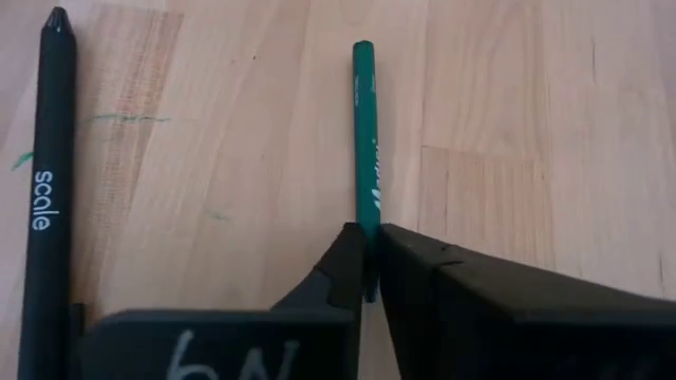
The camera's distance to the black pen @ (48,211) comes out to 10.2 cm.
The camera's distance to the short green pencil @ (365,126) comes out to 11.6 cm.
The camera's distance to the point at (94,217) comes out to 11.0 cm.
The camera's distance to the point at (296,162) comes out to 11.9 cm.
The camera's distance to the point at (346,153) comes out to 12.1 cm.
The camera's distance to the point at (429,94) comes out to 12.8 cm.
